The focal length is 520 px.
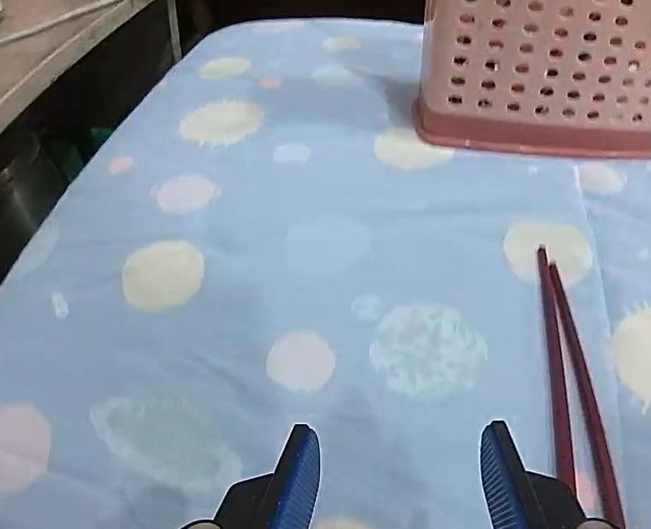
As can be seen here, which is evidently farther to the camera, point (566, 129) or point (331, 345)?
point (566, 129)

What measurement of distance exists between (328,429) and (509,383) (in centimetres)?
7.9

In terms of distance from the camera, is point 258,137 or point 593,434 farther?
point 258,137

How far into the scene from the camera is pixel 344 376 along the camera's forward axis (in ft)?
0.709

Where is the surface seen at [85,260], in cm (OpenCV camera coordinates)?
(-13.4, -0.4, 26.9)

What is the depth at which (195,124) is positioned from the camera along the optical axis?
1.169 ft

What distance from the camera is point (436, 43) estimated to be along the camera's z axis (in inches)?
11.29

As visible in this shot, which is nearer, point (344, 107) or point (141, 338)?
point (141, 338)

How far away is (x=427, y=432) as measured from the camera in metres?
0.196

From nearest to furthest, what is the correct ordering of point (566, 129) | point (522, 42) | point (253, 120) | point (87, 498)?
1. point (87, 498)
2. point (522, 42)
3. point (566, 129)
4. point (253, 120)

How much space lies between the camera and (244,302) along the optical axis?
245mm

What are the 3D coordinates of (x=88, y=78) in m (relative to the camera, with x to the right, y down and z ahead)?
(-0.280, -0.216, 0.535)

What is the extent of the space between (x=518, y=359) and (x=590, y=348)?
3.7cm

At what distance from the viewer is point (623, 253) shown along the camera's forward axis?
25.6 cm

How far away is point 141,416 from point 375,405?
99mm

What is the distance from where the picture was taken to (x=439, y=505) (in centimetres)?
17.5

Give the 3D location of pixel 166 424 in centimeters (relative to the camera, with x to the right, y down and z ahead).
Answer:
(-6.8, 6.5, 20.3)

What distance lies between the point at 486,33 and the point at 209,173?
0.607 ft

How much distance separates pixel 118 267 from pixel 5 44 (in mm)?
259

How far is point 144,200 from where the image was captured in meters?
0.300

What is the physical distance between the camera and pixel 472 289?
245 mm

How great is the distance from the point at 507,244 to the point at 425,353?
8.5 cm

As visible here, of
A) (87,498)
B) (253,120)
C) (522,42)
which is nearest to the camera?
(87,498)
